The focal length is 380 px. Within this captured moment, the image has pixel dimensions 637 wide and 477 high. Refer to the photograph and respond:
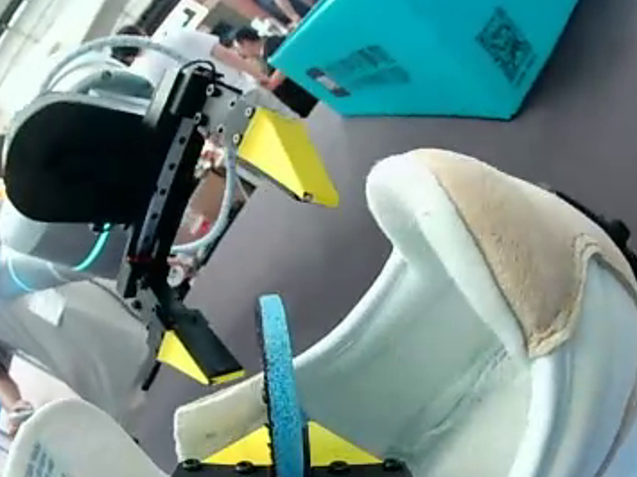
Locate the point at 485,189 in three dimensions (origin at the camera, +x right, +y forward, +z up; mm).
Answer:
(33, 69, 10)

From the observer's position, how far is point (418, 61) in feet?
0.84

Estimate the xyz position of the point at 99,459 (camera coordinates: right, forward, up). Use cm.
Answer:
(-6.6, 8.6, -6.6)

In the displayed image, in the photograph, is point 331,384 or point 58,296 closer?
point 331,384

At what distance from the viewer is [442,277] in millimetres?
103

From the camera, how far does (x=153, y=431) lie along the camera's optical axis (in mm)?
505

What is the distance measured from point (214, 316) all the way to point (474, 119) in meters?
0.45

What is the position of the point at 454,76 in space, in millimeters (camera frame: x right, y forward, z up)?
(97, 240, 118)

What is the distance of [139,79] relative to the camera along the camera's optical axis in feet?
0.79

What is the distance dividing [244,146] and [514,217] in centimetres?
9.9

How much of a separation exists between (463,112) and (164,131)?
0.744 ft

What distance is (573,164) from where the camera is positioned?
0.571 ft

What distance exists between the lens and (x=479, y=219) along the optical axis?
0.216ft

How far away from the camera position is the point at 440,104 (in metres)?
0.30

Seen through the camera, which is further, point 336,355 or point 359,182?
point 359,182

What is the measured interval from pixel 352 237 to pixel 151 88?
210 mm

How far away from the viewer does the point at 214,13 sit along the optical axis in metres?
5.67

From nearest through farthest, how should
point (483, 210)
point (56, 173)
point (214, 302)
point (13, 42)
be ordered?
1. point (483, 210)
2. point (56, 173)
3. point (214, 302)
4. point (13, 42)

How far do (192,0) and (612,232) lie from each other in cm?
729.2

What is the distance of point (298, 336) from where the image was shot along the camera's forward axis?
318 mm

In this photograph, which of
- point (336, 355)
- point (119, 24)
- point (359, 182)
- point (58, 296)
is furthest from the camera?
point (119, 24)

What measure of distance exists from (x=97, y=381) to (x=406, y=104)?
0.91 metres

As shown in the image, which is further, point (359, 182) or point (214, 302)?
point (214, 302)
